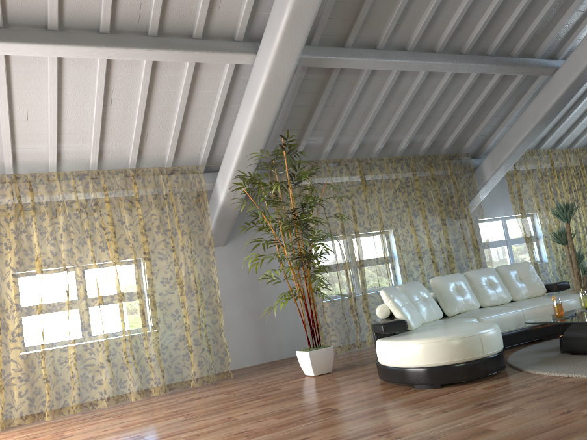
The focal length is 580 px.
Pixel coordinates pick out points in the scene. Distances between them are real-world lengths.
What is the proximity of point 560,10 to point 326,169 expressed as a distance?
20.8ft

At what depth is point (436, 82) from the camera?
7466 millimetres

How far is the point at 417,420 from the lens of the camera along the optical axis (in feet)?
11.4

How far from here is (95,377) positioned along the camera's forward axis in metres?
12.5

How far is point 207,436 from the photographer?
13.0ft

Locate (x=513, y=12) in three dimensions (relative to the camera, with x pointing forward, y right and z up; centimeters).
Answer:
(685, 263, 249)

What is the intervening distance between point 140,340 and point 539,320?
9.49m

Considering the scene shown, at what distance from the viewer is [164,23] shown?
17.7ft

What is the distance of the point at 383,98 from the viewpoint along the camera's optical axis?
23.8 ft

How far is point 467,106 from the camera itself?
813 centimetres

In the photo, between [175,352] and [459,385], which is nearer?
[459,385]

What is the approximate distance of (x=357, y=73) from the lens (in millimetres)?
6828

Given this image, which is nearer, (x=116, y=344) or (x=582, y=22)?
(x=582, y=22)

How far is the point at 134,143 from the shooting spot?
21.1 feet

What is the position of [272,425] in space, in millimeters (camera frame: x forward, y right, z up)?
(3968, -143, -1414)

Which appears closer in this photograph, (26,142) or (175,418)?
(175,418)

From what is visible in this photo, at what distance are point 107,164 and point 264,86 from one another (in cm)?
221

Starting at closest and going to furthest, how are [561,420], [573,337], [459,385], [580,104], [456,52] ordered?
[561,420] → [459,385] → [573,337] → [456,52] → [580,104]

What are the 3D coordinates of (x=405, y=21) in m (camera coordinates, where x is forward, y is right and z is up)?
(6.39, 1.25, 2.21)

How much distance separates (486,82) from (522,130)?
3.22 feet

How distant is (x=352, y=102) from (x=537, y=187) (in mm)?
10232

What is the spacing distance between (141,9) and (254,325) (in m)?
4.34

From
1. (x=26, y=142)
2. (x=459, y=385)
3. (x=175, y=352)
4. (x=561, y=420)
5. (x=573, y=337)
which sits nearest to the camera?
(x=561, y=420)
